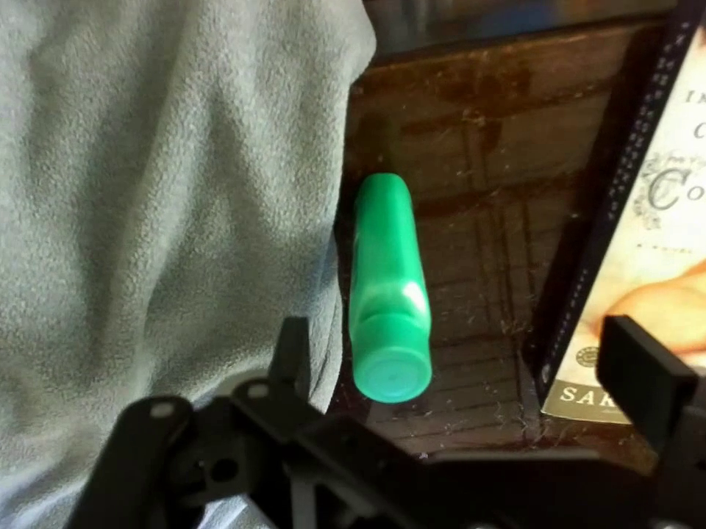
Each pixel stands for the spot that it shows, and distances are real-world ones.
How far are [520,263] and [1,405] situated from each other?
21.0cm

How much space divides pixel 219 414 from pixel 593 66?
176 mm

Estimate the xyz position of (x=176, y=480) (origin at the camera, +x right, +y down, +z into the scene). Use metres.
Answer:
(-0.031, 0.039, 0.096)

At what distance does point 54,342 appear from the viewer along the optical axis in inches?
6.98

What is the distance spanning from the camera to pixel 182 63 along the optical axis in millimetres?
176

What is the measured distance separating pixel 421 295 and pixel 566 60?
10.7cm

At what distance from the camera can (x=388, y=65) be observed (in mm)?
198

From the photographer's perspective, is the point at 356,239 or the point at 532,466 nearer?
the point at 532,466

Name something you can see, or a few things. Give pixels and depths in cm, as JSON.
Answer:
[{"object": "green bottle", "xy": [390, 286], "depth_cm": 15.9}, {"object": "grey cloth", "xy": [101, 221], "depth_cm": 18.6}, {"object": "book", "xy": [705, 286], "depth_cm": 21.9}]

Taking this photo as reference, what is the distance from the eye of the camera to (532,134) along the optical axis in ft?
0.693

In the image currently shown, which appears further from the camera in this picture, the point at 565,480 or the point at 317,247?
the point at 317,247

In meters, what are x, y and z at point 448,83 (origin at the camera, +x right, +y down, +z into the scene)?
(0.035, -0.067, 0.201)

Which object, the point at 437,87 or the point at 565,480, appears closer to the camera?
the point at 565,480

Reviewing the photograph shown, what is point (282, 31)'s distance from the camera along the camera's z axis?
185mm

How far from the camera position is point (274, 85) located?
183 millimetres

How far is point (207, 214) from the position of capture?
0.187m

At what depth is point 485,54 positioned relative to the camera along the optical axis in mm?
195

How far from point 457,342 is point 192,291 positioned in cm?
13.9
